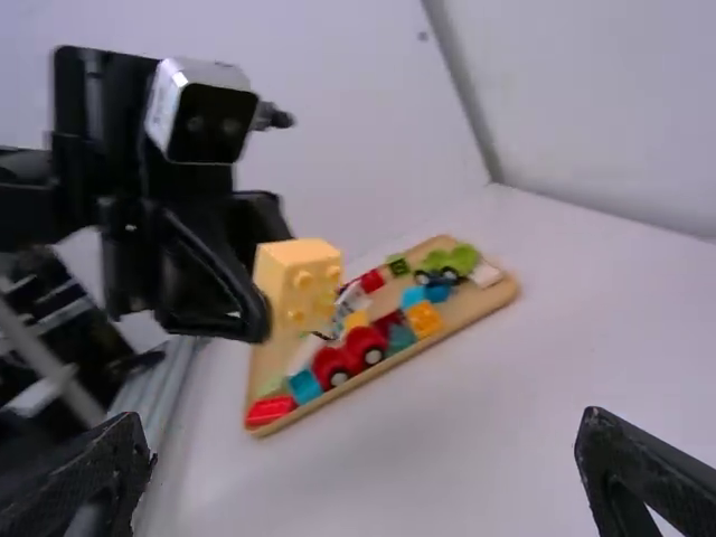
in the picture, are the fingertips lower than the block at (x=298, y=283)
Yes
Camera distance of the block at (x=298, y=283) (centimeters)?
18.1 centimetres
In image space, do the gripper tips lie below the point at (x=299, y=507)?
No
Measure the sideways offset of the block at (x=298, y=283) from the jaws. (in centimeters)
Left 2.6 centimetres
